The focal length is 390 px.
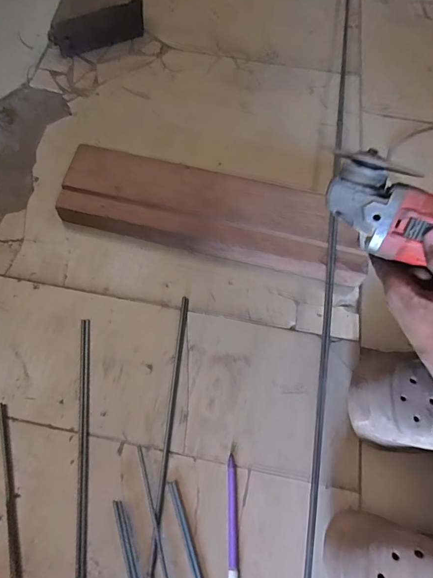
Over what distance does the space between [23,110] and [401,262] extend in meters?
0.662

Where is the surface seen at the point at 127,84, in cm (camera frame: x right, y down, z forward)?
(-16.4, -37.4, 68.9)

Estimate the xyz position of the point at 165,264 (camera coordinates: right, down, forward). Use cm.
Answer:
(-7.7, -3.6, 56.5)

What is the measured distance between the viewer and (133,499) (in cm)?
44.7

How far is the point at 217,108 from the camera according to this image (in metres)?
0.693

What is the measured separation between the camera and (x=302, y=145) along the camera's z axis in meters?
0.678

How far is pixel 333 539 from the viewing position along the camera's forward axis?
419mm

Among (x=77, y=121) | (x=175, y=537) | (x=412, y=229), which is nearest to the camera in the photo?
(x=412, y=229)

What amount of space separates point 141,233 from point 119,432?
270 mm

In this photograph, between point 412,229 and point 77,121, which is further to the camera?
point 77,121

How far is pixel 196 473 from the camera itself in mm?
469

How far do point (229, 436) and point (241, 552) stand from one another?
0.392ft

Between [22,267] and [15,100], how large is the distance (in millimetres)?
345

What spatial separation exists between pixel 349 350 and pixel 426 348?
204 millimetres

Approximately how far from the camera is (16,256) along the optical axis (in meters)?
0.544

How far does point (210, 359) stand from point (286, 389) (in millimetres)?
104

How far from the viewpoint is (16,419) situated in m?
0.467

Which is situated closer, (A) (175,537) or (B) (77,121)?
(A) (175,537)

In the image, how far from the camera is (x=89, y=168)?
55.5 centimetres

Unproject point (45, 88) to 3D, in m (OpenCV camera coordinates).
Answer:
(-0.314, -0.368, 0.676)

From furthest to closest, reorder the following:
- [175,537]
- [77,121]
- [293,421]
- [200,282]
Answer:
[77,121]
[200,282]
[293,421]
[175,537]

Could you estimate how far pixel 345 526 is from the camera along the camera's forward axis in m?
0.421
